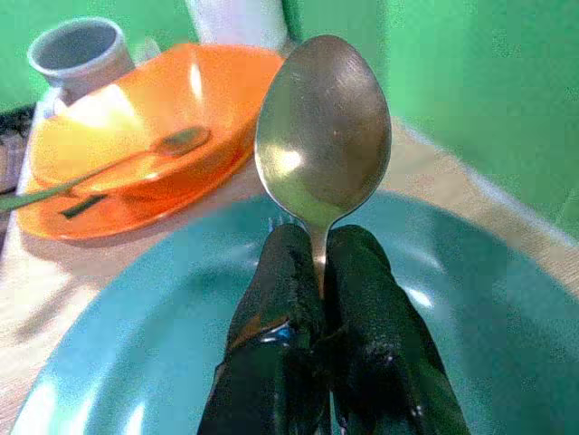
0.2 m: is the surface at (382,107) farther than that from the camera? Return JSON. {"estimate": false}
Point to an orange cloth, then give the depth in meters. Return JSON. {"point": null, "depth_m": null}
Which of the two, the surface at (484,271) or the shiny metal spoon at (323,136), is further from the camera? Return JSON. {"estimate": "surface at (484,271)"}
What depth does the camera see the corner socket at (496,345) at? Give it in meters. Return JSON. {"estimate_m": null}
